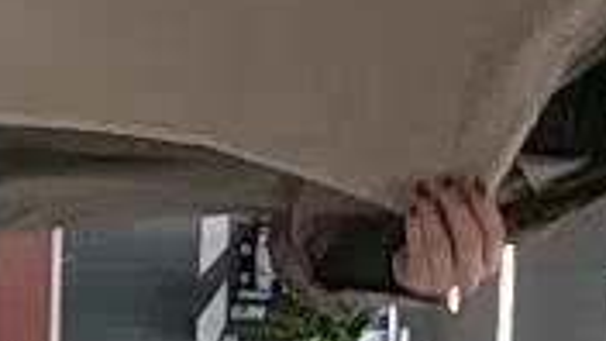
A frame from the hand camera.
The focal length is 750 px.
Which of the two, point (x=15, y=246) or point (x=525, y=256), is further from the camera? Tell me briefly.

Measured from the camera, the farther of point (x=15, y=246) and point (x=525, y=256) is point (x=525, y=256).

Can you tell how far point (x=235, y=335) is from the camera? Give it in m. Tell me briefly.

Measured from the camera, point (x=235, y=335) is 8.86 meters away.

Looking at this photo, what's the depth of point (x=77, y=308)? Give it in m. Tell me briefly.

Point (x=77, y=308) lies at roughly 3.45 meters from the camera.

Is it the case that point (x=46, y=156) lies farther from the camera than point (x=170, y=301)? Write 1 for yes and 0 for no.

0

